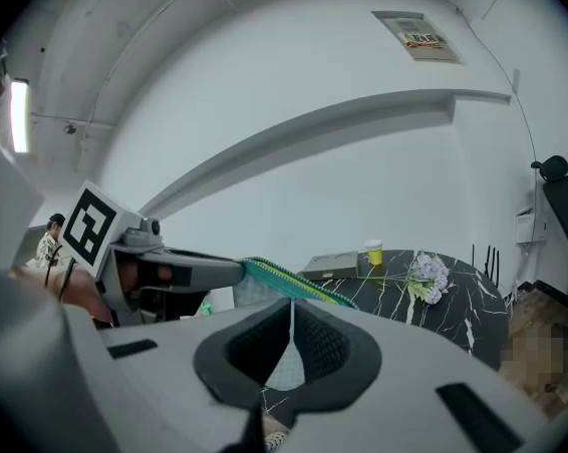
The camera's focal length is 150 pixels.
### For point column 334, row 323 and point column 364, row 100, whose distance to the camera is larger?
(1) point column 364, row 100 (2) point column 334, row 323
(1) point column 364, row 100

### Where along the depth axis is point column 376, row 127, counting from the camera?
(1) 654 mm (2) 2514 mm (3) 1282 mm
(1) 654 mm

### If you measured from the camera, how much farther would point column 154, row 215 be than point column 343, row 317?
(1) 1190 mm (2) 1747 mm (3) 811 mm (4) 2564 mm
(1) 1190 mm

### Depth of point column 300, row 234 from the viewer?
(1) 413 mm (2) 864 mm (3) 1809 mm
(2) 864 mm

